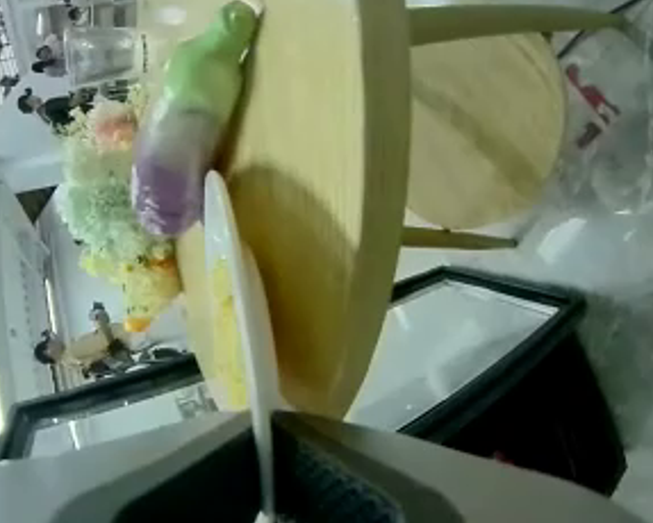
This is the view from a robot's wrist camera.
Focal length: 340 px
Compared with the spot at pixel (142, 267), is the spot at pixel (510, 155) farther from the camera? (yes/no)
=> Yes.
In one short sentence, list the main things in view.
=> A gripper holding a white plate, a wooden table, a green and purple object, pastel flowers, a round stool, a black-framed panel and some people are in view.
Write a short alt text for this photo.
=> Sideways view of a gripper holding a plate by a wooden table
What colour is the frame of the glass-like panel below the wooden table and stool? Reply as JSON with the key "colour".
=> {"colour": "black"}
